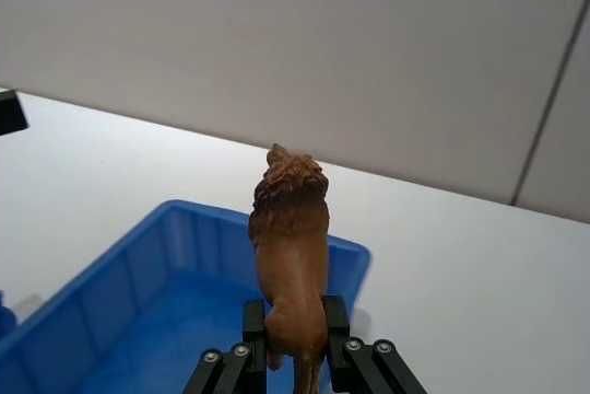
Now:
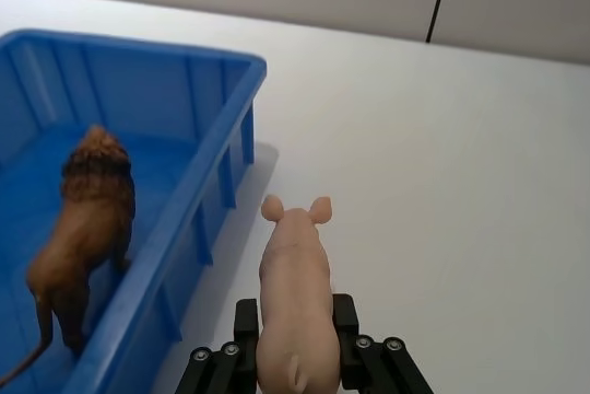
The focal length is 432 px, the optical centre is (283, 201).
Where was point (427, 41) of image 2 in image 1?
[512, 203]
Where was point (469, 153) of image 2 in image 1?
[557, 341]
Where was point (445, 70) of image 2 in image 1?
[532, 239]
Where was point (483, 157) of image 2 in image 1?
[573, 347]
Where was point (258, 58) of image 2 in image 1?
[365, 250]
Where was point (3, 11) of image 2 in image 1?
[143, 148]
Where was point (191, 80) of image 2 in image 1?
hidden
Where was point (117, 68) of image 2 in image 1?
[243, 238]
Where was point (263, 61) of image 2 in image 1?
[369, 252]
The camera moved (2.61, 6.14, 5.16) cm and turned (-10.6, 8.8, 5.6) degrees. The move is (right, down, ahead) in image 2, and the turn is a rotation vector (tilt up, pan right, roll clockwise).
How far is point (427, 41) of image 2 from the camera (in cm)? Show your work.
In image 1: (512, 203)
Lens distortion: small
Corrected for the turn = (512, 203) rotated by (10.6, -8.8, -5.6) degrees = (432, 106)
Disparity in y = 106 - 41 = 65 px
Pixels from centre = 106 - 201 = -95 px
Depth = (focal length * move down - pixels from centre * move ahead) / disparity = (432 * 6.14 - (-95) * 5.16) / 65 = (2652.48 - (-490.2)) / 65 = 3142.68 / 65 = 48.3 cm
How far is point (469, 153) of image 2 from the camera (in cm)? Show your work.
In image 1: (557, 341)
Lens distortion: small
Corrected for the turn = (557, 341) rotated by (10.6, -8.8, -5.6) degrees = (471, 228)
Disparity in y = 228 - 153 = 75 px
Pixels from centre = 228 - 201 = 27 px
Depth = (focal length * move down - pixels from centre * move ahead) / disparity = (432 * 6.14 - 27 * 5.16) / 75 = (2652.48 - 139.32) / 75 = 2513.16 / 75 = 33.5 cm
